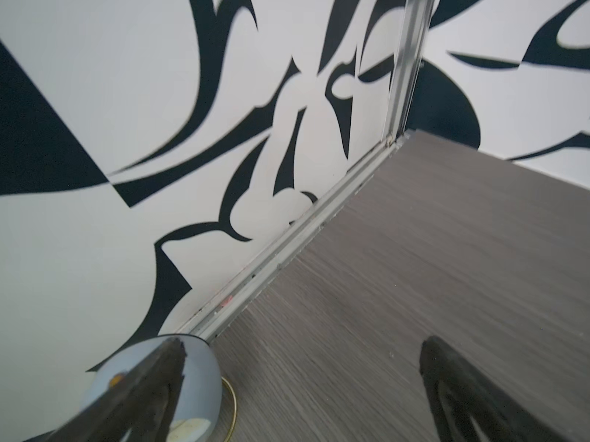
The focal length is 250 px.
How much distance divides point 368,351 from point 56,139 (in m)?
0.284

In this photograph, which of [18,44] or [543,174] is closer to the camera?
[18,44]

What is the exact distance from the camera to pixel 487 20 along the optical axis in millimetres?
325

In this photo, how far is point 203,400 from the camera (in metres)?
0.164

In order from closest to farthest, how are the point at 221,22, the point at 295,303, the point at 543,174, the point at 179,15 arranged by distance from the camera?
the point at 179,15
the point at 221,22
the point at 295,303
the point at 543,174

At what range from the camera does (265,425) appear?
0.683 feet

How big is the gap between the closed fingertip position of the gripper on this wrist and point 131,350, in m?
0.127

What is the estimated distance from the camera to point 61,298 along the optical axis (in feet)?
0.666

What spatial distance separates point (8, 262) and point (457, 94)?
0.555 meters

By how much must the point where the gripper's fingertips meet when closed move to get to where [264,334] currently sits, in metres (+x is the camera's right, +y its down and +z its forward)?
(-0.031, 0.059, 0.155)

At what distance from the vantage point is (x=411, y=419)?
20.1 centimetres

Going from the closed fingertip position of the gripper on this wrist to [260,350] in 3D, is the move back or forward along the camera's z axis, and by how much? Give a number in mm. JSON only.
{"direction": "forward", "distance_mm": 147}

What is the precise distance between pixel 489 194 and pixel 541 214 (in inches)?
2.39

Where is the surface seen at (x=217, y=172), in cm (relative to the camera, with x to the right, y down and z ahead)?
(-7.9, -4.7, 25.3)

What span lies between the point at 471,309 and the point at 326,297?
145 mm

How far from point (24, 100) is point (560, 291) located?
46.1 cm

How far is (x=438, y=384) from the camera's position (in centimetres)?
8.5

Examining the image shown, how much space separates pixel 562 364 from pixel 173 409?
0.307m

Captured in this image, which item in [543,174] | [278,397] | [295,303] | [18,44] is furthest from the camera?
[543,174]

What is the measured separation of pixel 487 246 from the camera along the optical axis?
294 millimetres

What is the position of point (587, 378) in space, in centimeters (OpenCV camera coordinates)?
(24.5, 12.4, 20.7)

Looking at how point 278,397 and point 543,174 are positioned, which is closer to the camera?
point 278,397

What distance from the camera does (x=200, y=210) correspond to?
0.258 m

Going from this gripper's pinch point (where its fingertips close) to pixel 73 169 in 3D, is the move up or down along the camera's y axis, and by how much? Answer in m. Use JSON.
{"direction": "up", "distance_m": 0.081}

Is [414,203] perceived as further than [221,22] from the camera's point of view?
Yes

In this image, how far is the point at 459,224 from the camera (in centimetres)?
31.6

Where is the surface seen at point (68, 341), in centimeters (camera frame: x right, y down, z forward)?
(-19.9, 9.9, 22.2)
